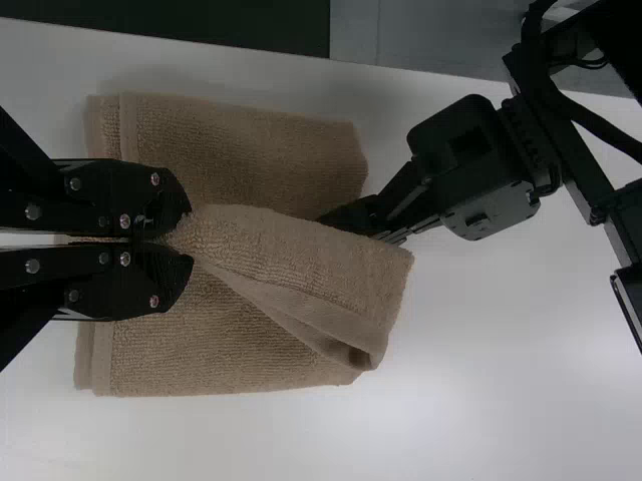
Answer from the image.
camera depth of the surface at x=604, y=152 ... 40 cm
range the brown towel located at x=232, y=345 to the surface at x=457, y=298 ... 21 cm
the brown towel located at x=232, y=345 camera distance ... 29 cm
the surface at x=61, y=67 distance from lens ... 25 cm
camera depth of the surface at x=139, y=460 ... 31 cm
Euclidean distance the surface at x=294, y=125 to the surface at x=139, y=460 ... 29 cm
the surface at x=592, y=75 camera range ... 136 cm
